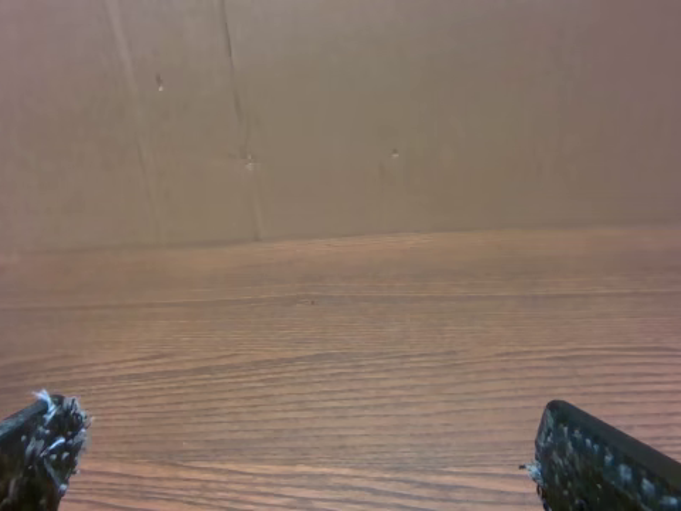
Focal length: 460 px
What's the depth of the spot at (x=122, y=185) in this frame? Measure in meters. 0.631 m
What depth does the camera see the spot at (x=324, y=226) at? Measure in meters. 0.637 m
For my depth test, please say which of the spot at (x=650, y=312) and the spot at (x=264, y=402) is the farther object. the spot at (x=650, y=312)
How far is the spot at (x=264, y=402) away from the spot at (x=324, y=226)? Measure in meters. 0.319 m
Range to the spot at (x=126, y=420)? Measure in meters. 0.352 m
